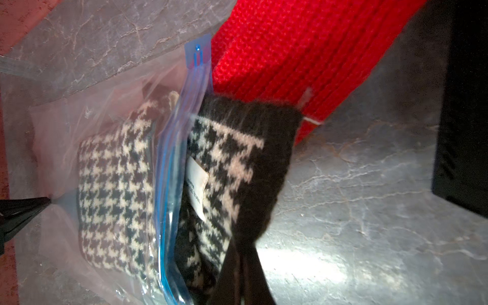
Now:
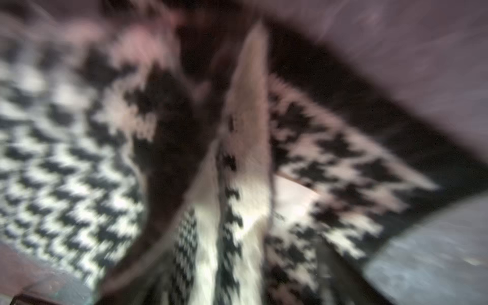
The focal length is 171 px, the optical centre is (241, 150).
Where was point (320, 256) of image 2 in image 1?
moved
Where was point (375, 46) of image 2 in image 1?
[368, 243]
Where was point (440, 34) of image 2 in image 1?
[405, 247]
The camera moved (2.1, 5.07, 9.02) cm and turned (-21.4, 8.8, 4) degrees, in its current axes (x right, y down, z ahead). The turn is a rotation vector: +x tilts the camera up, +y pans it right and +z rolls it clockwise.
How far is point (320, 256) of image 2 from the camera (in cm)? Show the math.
Same point in image 1: it moved, so can't triangulate
Depth ~ 8.3 cm
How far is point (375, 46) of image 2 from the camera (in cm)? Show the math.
Same point in image 1: (368, 243)
Lens distortion: small, but non-square pixels can throw off triangulation
Depth ~ 7.9 cm
